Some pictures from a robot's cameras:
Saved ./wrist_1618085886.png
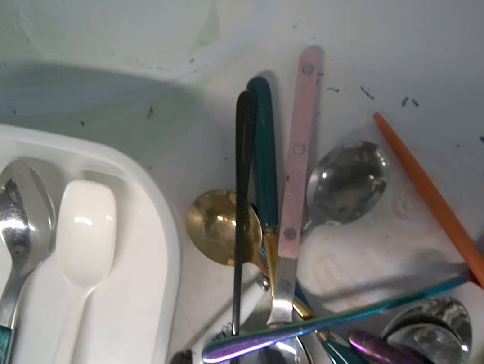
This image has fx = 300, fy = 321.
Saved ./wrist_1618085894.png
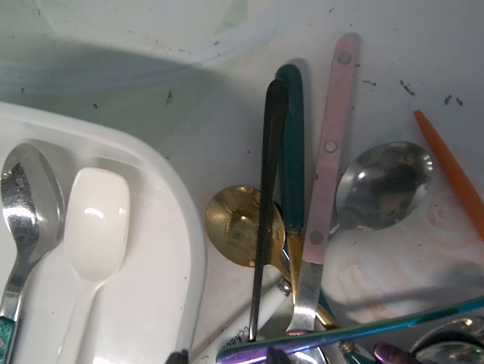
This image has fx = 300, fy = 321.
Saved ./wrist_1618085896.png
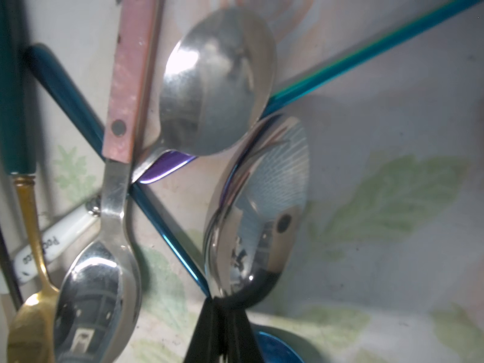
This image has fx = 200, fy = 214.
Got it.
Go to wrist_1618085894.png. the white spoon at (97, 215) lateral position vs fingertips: 0.070 m to the left
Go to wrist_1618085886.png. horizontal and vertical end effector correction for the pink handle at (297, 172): 0.046 m to the right, then 0.015 m up
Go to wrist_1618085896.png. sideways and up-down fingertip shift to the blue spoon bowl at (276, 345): 0.028 m to the right, then 0.019 m down
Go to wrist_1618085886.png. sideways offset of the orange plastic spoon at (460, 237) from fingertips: 0.136 m to the right
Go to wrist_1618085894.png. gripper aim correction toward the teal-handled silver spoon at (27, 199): 0.103 m to the left, then 0.011 m up
